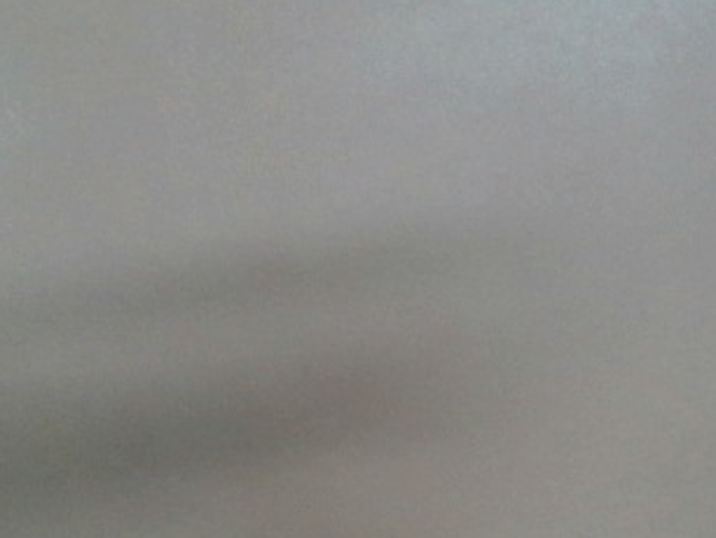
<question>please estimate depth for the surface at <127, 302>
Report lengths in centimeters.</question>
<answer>Estimated at 60.2 cm.</answer>
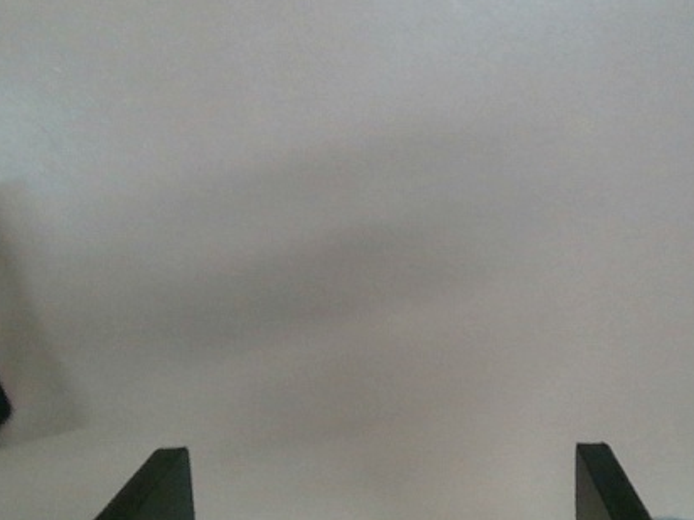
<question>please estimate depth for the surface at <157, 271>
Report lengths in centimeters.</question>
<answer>Estimated at 64.2 cm.</answer>
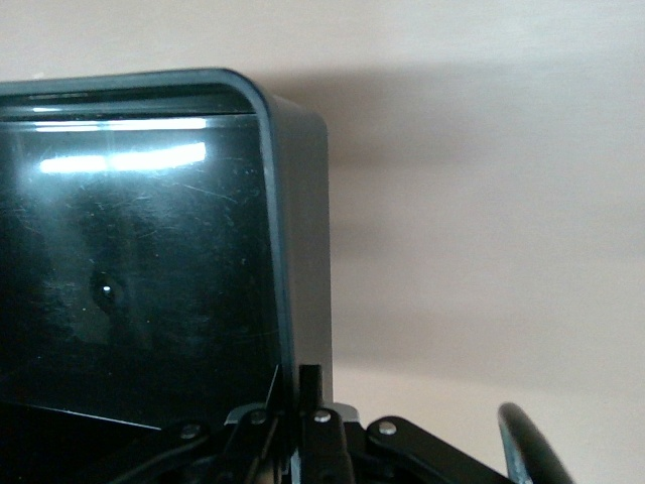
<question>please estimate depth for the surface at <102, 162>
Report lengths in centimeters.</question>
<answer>Estimated at 22.0 cm.</answer>
